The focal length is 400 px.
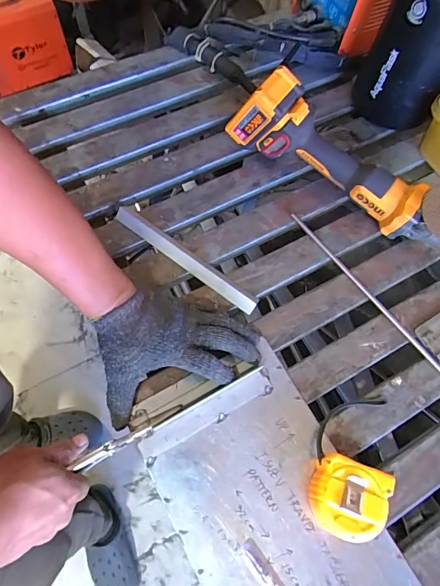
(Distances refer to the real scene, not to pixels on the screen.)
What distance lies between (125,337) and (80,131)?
37.4 centimetres

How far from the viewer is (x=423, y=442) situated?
485 mm

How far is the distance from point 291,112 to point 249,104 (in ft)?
0.19

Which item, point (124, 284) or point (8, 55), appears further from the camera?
point (8, 55)

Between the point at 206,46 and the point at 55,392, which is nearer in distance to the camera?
the point at 206,46

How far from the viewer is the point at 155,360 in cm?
45.6

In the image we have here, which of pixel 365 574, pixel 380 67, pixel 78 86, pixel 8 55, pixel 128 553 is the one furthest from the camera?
pixel 8 55

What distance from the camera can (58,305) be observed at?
139.5cm

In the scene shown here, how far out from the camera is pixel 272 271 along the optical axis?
559 mm

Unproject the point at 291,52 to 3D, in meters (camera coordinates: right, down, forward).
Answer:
(0.120, -0.410, 0.669)

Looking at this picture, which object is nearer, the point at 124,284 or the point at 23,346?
the point at 124,284

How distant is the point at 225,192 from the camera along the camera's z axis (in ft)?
1.95

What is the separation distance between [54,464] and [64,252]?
20.6 cm

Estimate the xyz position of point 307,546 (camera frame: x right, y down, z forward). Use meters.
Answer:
(0.093, 0.272, 0.437)

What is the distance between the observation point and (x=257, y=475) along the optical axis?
458mm

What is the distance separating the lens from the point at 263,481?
45.7 centimetres

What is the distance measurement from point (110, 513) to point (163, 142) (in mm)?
1008

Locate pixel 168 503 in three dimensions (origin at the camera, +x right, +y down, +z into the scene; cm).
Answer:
(-5.8, 23.1, 44.0)

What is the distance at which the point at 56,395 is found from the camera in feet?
4.26

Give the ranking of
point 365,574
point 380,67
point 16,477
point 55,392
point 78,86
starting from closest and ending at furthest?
point 16,477, point 365,574, point 380,67, point 78,86, point 55,392

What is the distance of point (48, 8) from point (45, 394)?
1449 mm

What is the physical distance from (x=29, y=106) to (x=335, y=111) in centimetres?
51.3

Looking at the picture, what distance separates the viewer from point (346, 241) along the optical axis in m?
0.58
